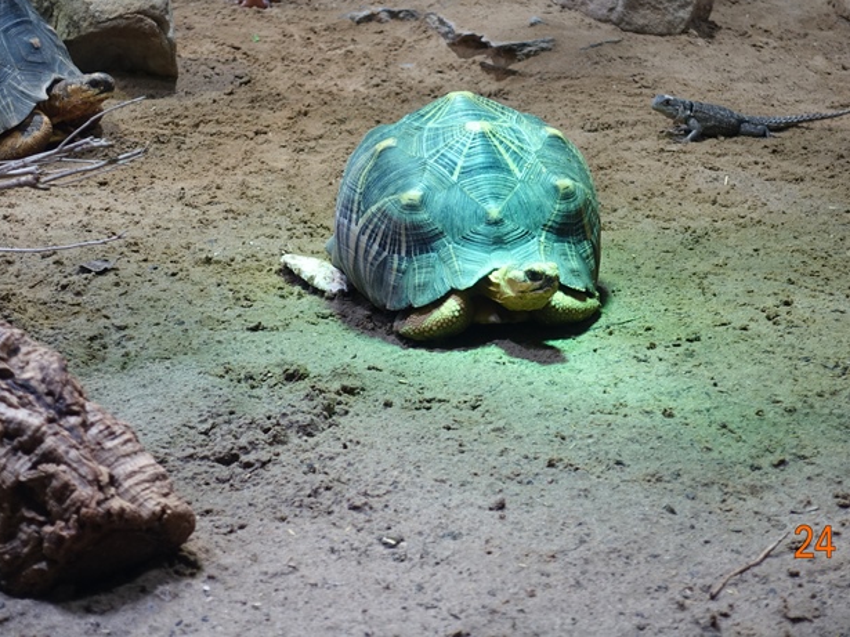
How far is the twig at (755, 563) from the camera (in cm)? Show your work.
Edges: (708, 595), (792, 531)
Real span ≈ 7.7 cm
Span in pixels = sqrt((792 - 708)^2 + (595 - 531)^2) = 106 px
Focal length ≈ 2280 px
Depth = focal length * real span / span in pixels = 2280 * 7.7 / 106 = 165.6 cm
